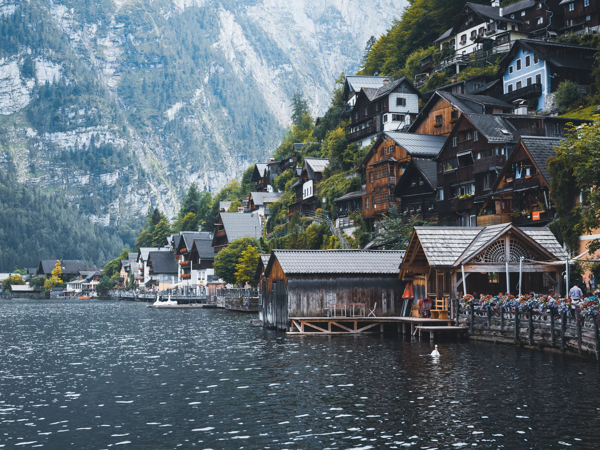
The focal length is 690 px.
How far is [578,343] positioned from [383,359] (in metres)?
9.86

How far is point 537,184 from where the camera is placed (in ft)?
191

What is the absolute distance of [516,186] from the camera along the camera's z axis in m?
60.8

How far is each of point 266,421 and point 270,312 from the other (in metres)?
38.1

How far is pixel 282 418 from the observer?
2363 centimetres

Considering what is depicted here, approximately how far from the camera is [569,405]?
24161 mm

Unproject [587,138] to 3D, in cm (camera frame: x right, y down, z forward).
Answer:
(1797, -540, 4366)

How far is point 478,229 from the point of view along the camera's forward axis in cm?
5078

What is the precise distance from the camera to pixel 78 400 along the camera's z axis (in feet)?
89.6

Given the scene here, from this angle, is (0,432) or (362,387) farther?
(362,387)

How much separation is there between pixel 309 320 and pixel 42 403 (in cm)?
2948

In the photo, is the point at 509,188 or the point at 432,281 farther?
the point at 509,188

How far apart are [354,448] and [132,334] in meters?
45.0

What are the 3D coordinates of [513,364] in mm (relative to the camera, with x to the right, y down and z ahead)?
(10343, 6774, 33832)

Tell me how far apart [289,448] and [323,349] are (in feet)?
78.3

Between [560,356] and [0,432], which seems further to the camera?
[560,356]

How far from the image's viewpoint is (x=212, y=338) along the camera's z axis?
179 feet

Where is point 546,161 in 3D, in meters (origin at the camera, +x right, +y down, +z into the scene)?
(20.51, -5.25, 58.16)

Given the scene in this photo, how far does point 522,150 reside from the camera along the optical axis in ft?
196

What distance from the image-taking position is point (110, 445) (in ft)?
66.1

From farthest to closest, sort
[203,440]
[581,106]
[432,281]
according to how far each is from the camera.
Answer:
1. [581,106]
2. [432,281]
3. [203,440]

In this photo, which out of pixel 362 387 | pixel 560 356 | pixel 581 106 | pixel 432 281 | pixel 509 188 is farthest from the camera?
pixel 581 106

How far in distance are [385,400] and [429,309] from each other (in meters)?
24.2
